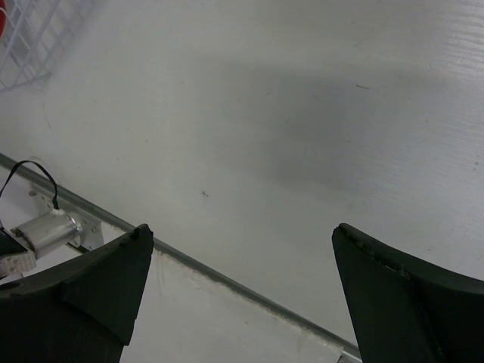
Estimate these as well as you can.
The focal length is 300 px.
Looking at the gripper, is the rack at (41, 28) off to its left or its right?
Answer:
Pretty sure it's left.
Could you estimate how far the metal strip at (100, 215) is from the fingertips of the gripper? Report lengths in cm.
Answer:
I estimate 40.7 cm.
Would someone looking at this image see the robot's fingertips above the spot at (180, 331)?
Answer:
Yes.
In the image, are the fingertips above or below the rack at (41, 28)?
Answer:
In the image, the fingertips are below the rack at (41, 28).
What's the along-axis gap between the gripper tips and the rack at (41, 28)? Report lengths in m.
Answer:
0.302 m more.
